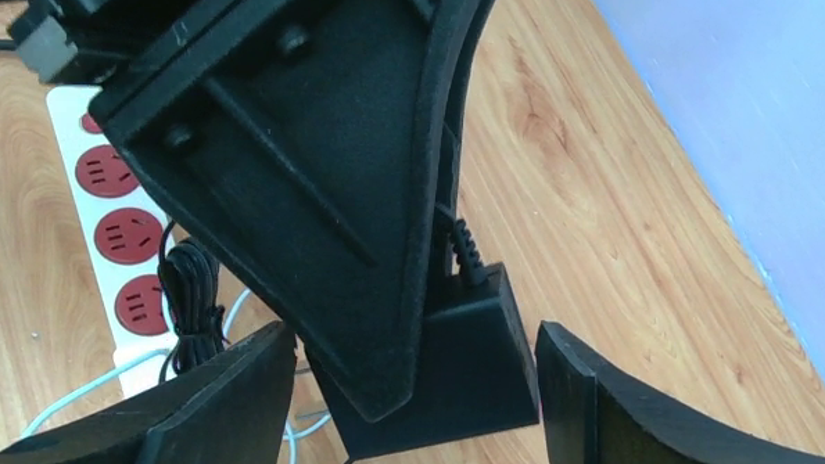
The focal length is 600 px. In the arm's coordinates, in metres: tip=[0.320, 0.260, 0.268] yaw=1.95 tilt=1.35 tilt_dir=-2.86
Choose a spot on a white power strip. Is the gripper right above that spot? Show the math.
White power strip: pixel (122, 219)
Where the gripper would land: (414, 336)
Gap right in the picture ≈ -0.107 m
Gap up in the picture ≈ 0.128 m
Picture right, in the arm's axes = (cos(yaw), sin(yaw)) = (cos(1.95), sin(1.95)) = (-0.370, 0.929)
Picture up, in the arm's axes = (-sin(yaw), cos(yaw)) = (-0.929, -0.370)
Move = gap right × picture right + gap up × picture up = -0.107 × (-0.370, 0.929) + 0.128 × (-0.929, -0.370) = (-0.079, -0.147) m
Goal = tip + move = (0.320, 0.260) + (-0.079, -0.147) = (0.241, 0.113) m
Distance to move = √((-0.079)² + (-0.147)²) = 0.167 m
Lined up (within 0.02 m)? 0.167 ≥ 0.02, so no
